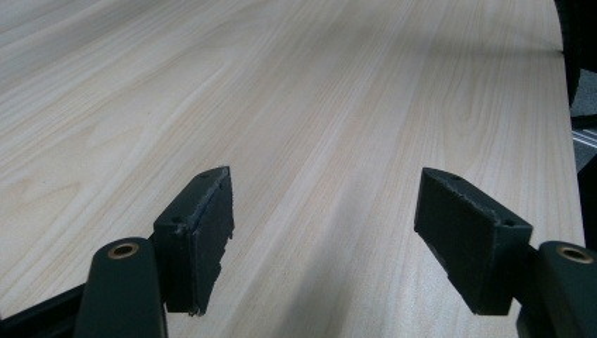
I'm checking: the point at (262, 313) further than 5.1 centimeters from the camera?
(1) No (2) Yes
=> 2
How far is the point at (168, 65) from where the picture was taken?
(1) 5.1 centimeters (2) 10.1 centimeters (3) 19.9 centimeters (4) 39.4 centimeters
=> 3
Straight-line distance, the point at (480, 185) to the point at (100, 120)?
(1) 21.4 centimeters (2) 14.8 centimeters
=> 1
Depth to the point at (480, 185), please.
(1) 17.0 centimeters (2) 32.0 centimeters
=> 1
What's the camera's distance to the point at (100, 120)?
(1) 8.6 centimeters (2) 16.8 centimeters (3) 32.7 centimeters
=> 2
